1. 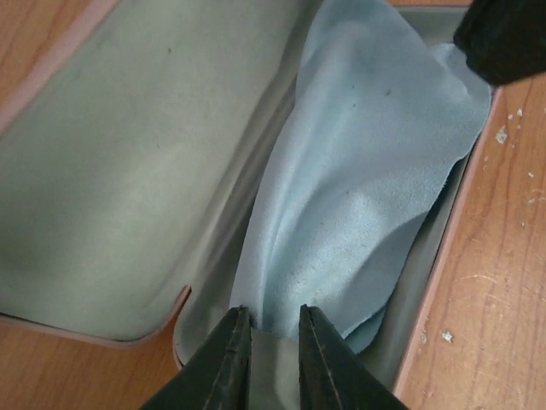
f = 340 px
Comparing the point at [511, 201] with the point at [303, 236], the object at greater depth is the point at [511, 201].
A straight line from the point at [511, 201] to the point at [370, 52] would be 8.7 cm long.
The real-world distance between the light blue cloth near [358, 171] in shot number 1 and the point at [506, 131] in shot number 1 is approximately 8.9 cm.
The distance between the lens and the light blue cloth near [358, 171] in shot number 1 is 11.3 cm.
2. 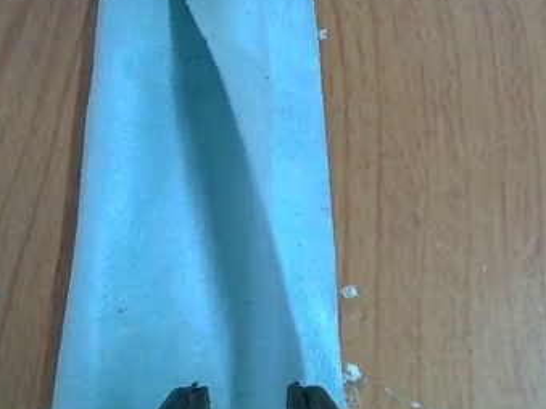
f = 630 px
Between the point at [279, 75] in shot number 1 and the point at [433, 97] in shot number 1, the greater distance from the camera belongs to the point at [279, 75] in shot number 1.
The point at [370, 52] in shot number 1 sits 12.8 cm from the camera.
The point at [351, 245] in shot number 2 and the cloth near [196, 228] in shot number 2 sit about 3.4 cm from each other.
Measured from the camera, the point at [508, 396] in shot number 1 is 11.9 cm away.
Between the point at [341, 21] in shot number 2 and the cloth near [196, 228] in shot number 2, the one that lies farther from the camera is the point at [341, 21] in shot number 2.
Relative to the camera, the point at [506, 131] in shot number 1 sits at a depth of 15.0 cm.
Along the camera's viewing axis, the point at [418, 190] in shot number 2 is 14.1 cm out.
